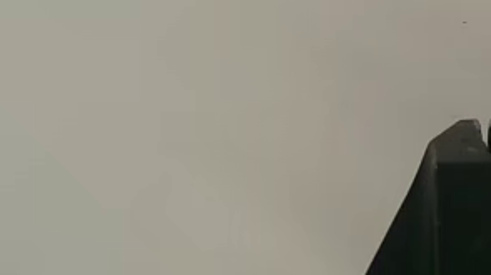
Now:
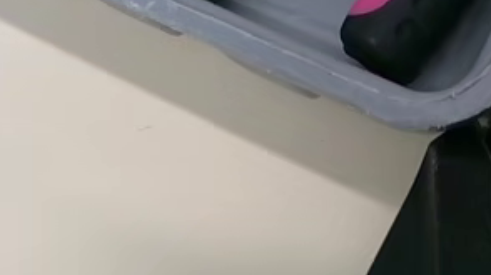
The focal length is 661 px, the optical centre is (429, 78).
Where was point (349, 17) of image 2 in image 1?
out of view
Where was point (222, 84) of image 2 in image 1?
out of view
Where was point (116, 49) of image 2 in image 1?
out of view
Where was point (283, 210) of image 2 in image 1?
out of view
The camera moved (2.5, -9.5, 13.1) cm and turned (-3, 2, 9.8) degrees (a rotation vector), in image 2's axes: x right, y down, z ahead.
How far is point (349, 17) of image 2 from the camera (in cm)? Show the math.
In image 1: out of view, so can't triangulate
Estimated depth ≈ 8.9 cm
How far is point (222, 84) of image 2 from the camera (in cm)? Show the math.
In image 1: out of view, so can't triangulate
Estimated depth ≈ 10.9 cm
